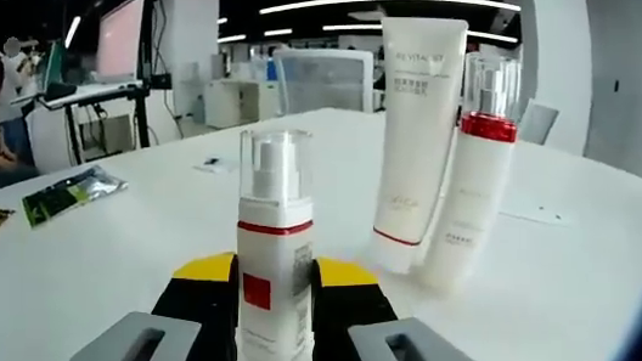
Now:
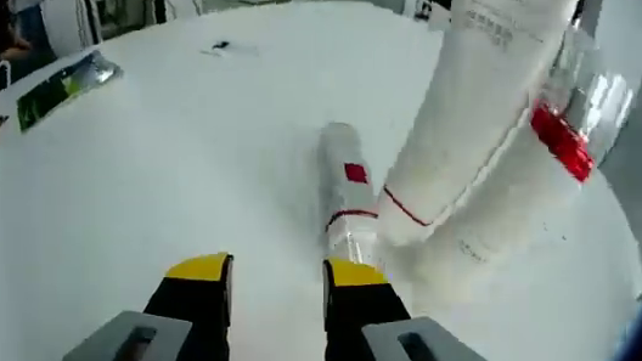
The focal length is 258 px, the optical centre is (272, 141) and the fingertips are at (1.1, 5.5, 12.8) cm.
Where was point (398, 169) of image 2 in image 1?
[379, 211]
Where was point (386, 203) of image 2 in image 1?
[379, 241]
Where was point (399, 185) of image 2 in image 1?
[384, 221]
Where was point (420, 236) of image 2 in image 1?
[416, 256]
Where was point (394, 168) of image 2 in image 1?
[377, 212]
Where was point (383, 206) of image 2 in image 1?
[378, 244]
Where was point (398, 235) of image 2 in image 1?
[399, 265]
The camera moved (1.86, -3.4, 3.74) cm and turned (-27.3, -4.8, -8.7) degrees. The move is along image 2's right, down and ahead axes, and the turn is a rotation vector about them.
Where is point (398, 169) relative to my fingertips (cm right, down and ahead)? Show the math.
In image 1: (379, 211)
Lens distortion: too large to triangulate
Estimated depth ≈ 13.5 cm
Right of the camera ≈ 7.2 cm
Down from the camera ≈ 1.6 cm
Offset = (right, down, depth) - fingertips = (7.2, 1.6, 13.5) - (1.1, 5.5, 12.8) = (6.1, -3.9, 0.7) cm
Would the fingertips close on that exact spot? no
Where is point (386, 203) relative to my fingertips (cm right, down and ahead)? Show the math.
In image 1: (379, 241)
Lens distortion: too large to triangulate
Estimated depth ≈ 14.8 cm
Right of the camera ≈ 7.1 cm
Down from the camera ≈ 3.9 cm
Offset = (right, down, depth) - fingertips = (7.1, 3.9, 14.8) - (1.1, 5.5, 12.8) = (6.0, -1.6, 2.0) cm
Would the fingertips close on that exact spot? no
